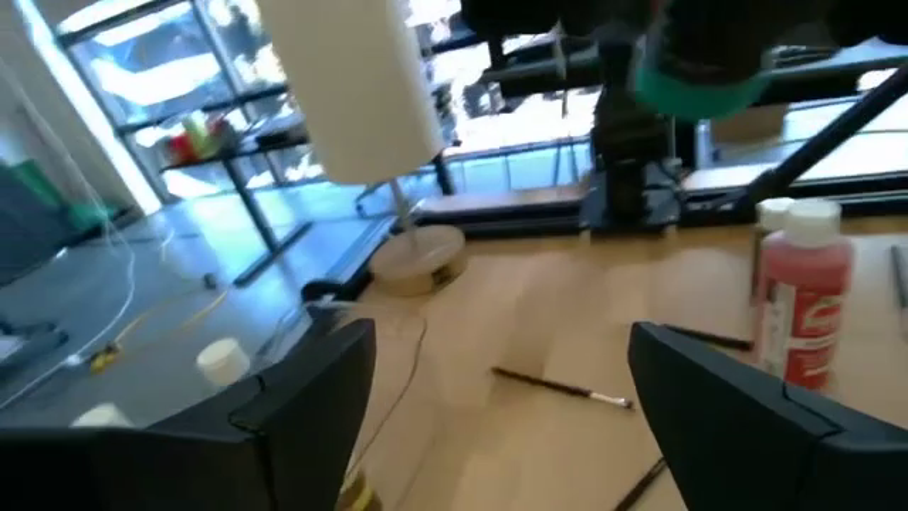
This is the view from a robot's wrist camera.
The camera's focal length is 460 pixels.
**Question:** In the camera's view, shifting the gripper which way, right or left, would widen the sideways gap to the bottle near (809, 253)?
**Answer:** left

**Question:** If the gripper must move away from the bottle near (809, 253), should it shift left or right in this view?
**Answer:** left

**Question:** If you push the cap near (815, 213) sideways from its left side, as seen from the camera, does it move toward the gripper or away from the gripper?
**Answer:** away from the gripper

